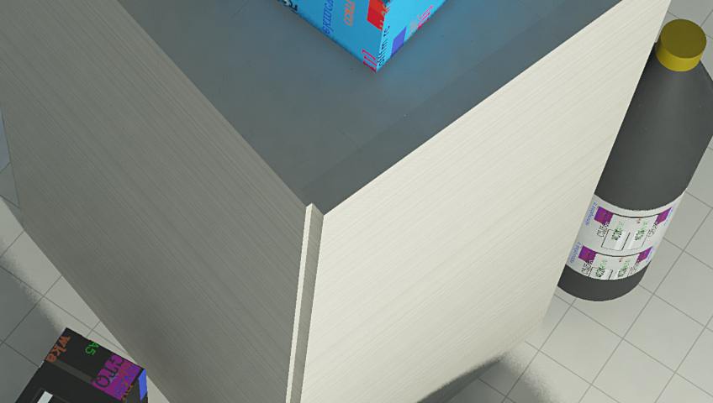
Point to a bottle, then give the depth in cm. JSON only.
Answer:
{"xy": [645, 169], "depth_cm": 124.9}

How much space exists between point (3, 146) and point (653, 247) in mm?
1265

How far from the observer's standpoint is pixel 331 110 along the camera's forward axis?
0.920 metres

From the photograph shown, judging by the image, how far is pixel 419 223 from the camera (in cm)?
100.8

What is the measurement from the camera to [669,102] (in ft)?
3.966

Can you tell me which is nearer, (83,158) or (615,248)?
(83,158)

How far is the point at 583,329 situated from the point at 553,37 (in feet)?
1.699

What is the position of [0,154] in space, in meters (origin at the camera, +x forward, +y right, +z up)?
(2.431, -0.468, 0.061)

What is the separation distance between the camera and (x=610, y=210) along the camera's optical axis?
1.309 metres

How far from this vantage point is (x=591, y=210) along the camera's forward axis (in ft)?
4.344

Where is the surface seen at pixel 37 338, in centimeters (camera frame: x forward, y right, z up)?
(139.1, -24.0, -10.3)

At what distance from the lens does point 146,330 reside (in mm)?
1301

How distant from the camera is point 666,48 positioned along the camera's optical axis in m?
1.180

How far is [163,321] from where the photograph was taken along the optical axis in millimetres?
1247

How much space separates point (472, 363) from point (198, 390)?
208mm

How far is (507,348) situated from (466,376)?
0.148 ft

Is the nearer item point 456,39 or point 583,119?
point 456,39

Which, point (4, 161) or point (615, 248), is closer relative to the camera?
point (615, 248)
